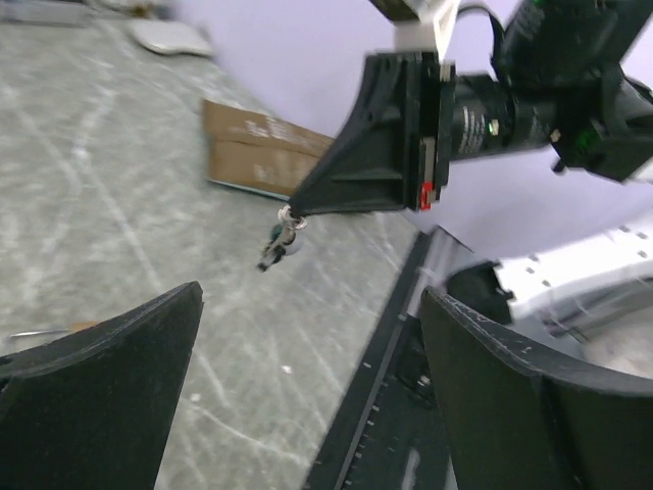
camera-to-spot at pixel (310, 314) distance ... 0.516 meters
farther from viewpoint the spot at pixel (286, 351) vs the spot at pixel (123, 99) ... the spot at pixel (123, 99)
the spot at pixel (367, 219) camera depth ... 0.708 meters
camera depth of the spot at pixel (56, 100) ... 0.518 meters
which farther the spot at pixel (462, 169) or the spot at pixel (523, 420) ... the spot at pixel (462, 169)
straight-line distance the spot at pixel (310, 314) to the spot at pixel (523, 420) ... 0.451 meters
